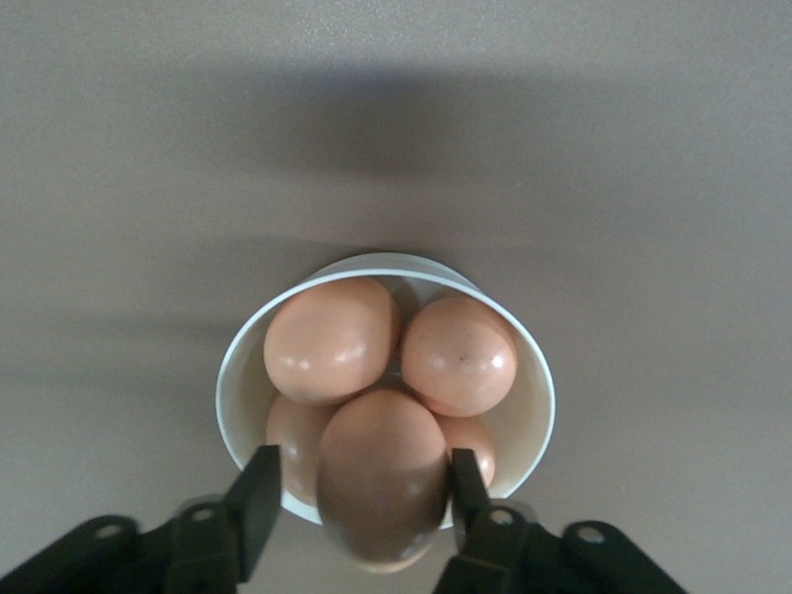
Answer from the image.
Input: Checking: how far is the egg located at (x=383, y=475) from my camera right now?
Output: Looks like 13.5 cm.
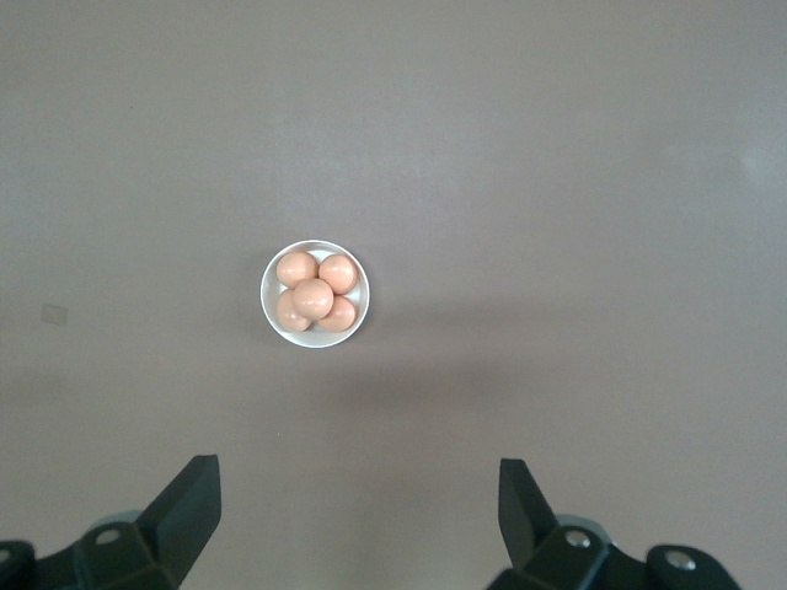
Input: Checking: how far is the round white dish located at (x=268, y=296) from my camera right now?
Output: Looks like 53.3 cm.
